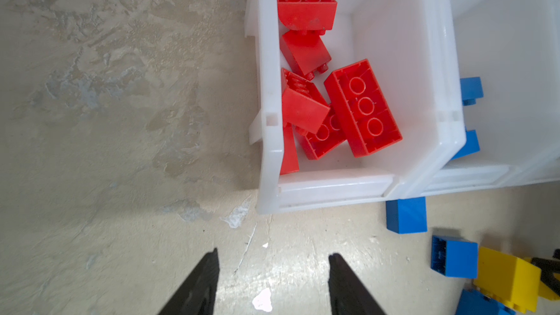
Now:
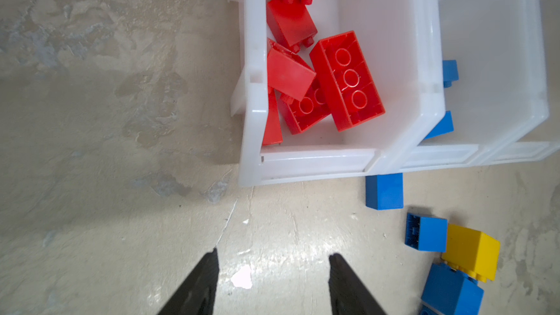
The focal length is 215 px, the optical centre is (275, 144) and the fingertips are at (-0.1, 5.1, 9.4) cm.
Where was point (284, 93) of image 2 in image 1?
[299, 126]
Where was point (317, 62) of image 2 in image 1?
[331, 91]
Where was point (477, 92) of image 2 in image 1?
[505, 110]
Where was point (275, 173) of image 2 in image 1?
[293, 200]
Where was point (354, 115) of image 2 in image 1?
[370, 142]
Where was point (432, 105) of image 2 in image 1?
[452, 133]
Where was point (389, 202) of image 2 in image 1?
[411, 225]
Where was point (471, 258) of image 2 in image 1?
[506, 286]
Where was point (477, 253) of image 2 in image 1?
[513, 280]
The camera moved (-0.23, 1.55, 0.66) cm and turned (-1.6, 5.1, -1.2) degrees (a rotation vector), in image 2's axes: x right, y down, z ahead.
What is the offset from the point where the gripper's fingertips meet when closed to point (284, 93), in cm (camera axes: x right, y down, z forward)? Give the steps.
Match in image 1: (299, 126)
Lens distortion: small
Without the rotation = (299, 126) rotated by (1.6, -5.1, 1.2) degrees = (280, 120)
Shift in y = 120 - 93 = 27 px
Pixels from centre = 120 - 144 = -24 px
Depth = (focal length * move down - pixels from centre * move ahead) / shift = (215 * 1.55 - (-24) * 0.66) / 27 = (333.25 - (-15.84)) / 27 = 349.09 / 27 = 12.9 cm
Right of the camera: about 0.5 cm
Down from the camera: about -2.9 cm
Offset = (right, down, depth) - fingertips = (0.5, -2.9, 12.9) - (-0.1, 5.1, 9.4) = (0.6, -8.0, 3.5) cm
If I closed now, would that point be between the fingertips? no
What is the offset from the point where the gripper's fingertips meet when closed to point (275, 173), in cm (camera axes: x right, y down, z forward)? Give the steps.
Match in image 1: (293, 200)
Lens distortion: small, but non-square pixels can throw off triangulation
Depth: about 15.1 cm
Right of the camera: about 0.0 cm
Down from the camera: about 1.8 cm
Offset = (right, down, depth) - fingertips = (0.0, 1.8, 15.1) - (-0.1, 5.1, 9.4) = (0.1, -3.3, 5.7) cm
If I closed now, would that point be between the fingertips? no
